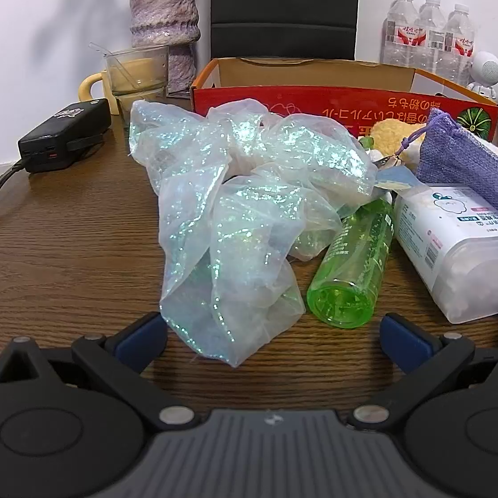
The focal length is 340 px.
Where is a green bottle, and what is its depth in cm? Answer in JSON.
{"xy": [351, 266], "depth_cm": 15.0}
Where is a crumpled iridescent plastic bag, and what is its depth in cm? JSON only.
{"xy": [242, 213], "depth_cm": 13.4}
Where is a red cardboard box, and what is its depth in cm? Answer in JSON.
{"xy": [322, 103], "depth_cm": 28.3}
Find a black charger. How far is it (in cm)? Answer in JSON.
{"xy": [64, 136], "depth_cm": 29.2}
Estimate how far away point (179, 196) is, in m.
0.14
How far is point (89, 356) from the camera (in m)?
0.08
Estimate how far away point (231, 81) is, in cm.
46.7
